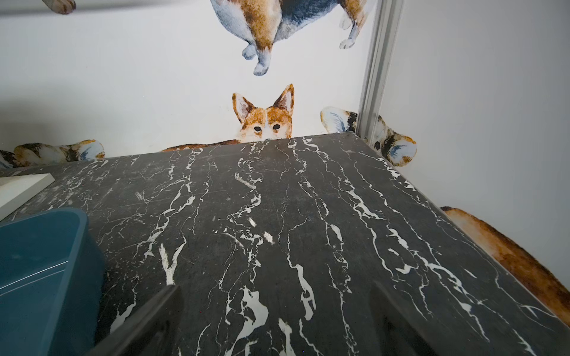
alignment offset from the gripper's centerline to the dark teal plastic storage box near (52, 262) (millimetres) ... 263 to the left; 95 down
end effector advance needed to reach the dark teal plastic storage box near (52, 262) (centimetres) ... 10.3
